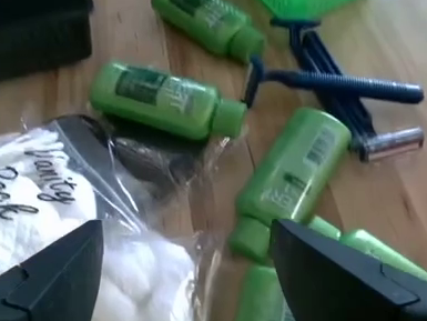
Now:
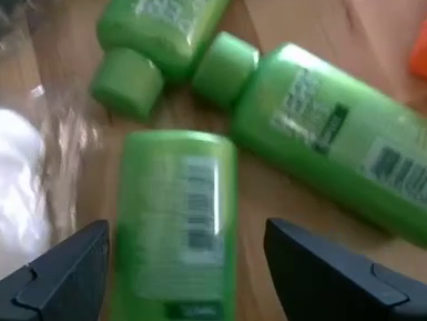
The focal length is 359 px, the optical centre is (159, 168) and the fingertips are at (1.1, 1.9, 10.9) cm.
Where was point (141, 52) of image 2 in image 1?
[262, 222]
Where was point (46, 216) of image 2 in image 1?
[193, 317]
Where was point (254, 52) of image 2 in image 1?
[337, 231]
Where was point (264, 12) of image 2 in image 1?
[346, 201]
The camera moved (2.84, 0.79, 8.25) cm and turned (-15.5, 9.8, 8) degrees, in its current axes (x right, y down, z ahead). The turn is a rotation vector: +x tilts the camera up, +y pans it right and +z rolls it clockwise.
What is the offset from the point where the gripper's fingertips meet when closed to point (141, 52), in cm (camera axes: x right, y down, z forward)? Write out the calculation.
Same point in image 1: (262, 222)
Lens distortion: small
Corrected for the turn = (262, 222) rotated by (15.5, -9.8, -8) degrees = (197, 114)
Parallax in y = 114 - 52 = 62 px
Pixels from centre = 114 - 168 = -54 px
Depth = (focal length × move down - pixels from centre × move ahead) / parallax = (359 × 0.79 - (-54) × 8.25) / 62 = (283.61 - (-445.5)) / 62 = 729.11 / 62 = 11.8 cm
Right of the camera = (x - centre x) × depth / focal length = (141 - 159) × 11.8 / 359 = -0.6 cm
Down from the camera = (y - centre y) × depth / focal length = (52 - 168) × 11.8 / 359 = -3.8 cm
Offset = (right, down, depth) - fingertips = (-0.6, -3.8, 11.8) - (1.1, 1.9, 10.9) = (-1.7, -5.7, 0.9) cm
Between the fingers? no
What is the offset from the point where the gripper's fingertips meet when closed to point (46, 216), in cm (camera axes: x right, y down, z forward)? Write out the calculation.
Same point in image 1: (193, 317)
Lens distortion: small
Corrected for the turn = (193, 317) rotated by (15.5, -9.8, -8) degrees = (143, 210)
Parallax in x = 143 - 46 = 97 px
Pixels from centre = 143 - 159 = -16 px
Depth = (focal length × move right - pixels from centre × move ahead) / parallax = (359 × 2.84 - (-16) × 8.25) / 97 = (1019.56 - (-132)) / 97 = 1151.56 / 97 = 11.9 cm
Right of the camera = (x - centre x) × depth / focal length = (46 - 159) × 11.9 / 359 = -3.7 cm
Down from the camera = (y - centre y) × depth / focal length = (216 - 168) × 11.9 / 359 = 1.6 cm
Offset = (right, down, depth) - fingertips = (-3.7, 1.6, 11.9) - (1.1, 1.9, 10.9) = (-4.8, -0.3, 1.0) cm
Between the fingers? maybe
